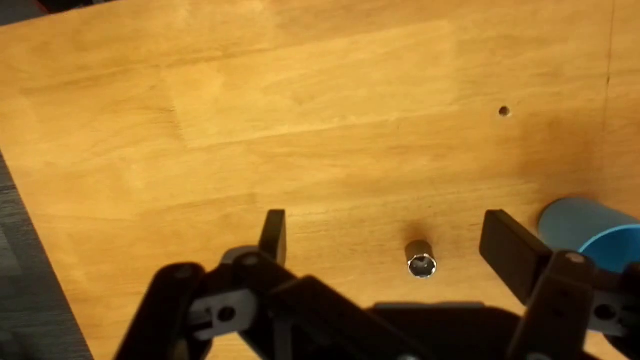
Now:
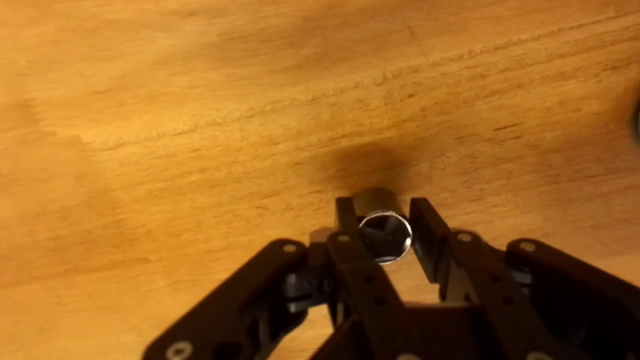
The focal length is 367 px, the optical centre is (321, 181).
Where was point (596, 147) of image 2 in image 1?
hidden
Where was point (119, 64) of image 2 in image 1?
[303, 183]
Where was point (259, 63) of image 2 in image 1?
[366, 188]
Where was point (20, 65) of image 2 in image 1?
[259, 179]
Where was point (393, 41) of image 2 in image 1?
[428, 185]
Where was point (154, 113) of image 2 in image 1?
[314, 204]
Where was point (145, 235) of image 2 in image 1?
[297, 258]
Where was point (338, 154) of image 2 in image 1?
[398, 230]
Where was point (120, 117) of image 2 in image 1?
[298, 204]
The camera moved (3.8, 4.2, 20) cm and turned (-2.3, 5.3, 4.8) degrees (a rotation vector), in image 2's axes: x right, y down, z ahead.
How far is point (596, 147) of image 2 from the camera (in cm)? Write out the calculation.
In image 1: hidden, so can't triangulate
Depth by eye ≈ 17.2 cm
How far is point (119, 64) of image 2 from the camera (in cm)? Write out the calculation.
In image 1: (303, 183)
Lens distortion: small
With the camera's turn undone = (303, 183) rotated by (2.3, -5.3, -4.8) degrees = (268, 171)
Shift in x = 268 - 119 = 149 px
Pixels from centre = 268 - 321 = -53 px
Depth = (focal length · move right - pixels from centre · move ahead) / shift = (367 · 3.8 - (-53) · 20) / 149 = (1394.6 - (-1060)) / 149 = 2454.6 / 149 = 16.5 cm
